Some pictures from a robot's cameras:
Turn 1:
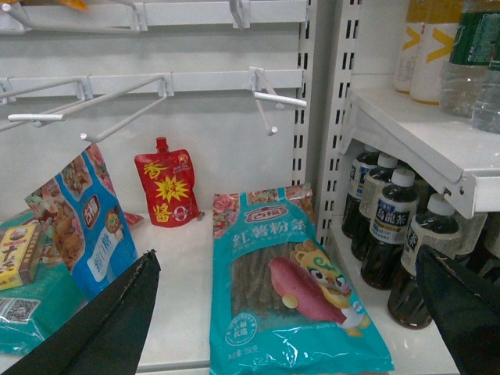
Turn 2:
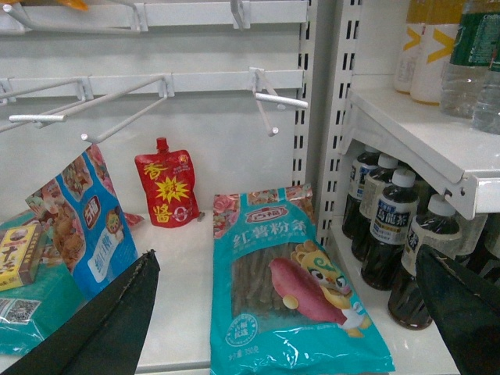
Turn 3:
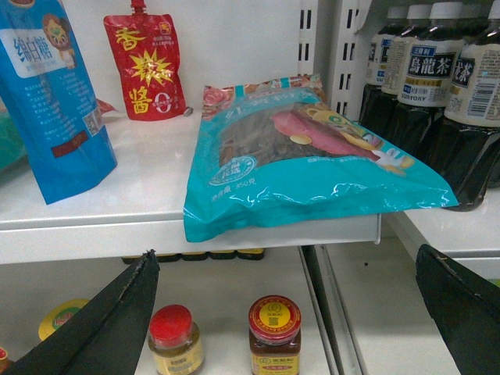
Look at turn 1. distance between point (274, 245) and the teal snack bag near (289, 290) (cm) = 9.4
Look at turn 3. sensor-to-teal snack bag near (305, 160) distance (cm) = 25.5
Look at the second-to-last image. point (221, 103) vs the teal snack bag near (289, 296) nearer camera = teal snack bag near (289, 296)
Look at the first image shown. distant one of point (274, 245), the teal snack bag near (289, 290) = point (274, 245)
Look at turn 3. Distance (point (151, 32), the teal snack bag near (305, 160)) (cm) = 34.4
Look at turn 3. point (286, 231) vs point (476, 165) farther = point (476, 165)
